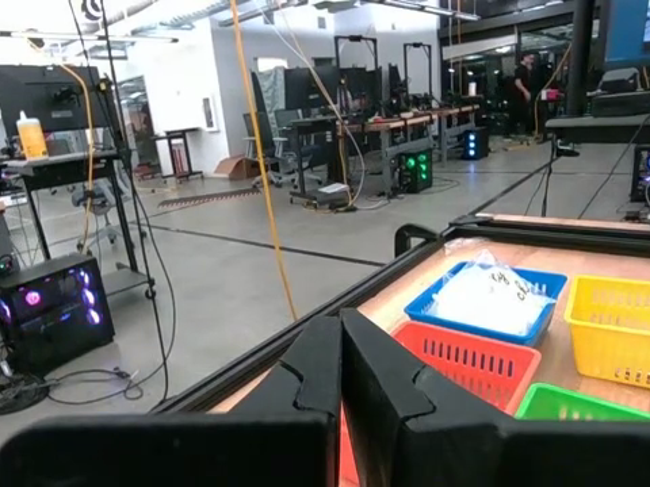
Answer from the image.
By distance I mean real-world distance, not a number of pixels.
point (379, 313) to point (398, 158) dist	4.6 m
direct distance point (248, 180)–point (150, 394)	4.5 m
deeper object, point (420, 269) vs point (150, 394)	Point (150, 394)
